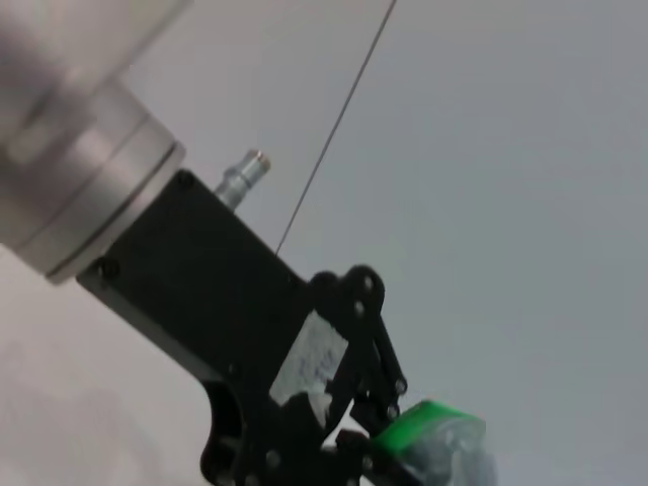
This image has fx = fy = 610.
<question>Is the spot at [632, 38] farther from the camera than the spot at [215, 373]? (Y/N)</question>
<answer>Y</answer>
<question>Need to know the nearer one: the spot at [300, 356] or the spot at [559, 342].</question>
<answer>the spot at [300, 356]</answer>
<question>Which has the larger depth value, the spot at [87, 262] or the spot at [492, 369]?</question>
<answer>the spot at [492, 369]</answer>
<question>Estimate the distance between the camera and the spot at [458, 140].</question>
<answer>approximately 47.9 cm</answer>
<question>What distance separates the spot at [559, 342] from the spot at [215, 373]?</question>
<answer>approximately 33.0 cm</answer>
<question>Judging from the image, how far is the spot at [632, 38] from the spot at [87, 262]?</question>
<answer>approximately 37.7 cm</answer>
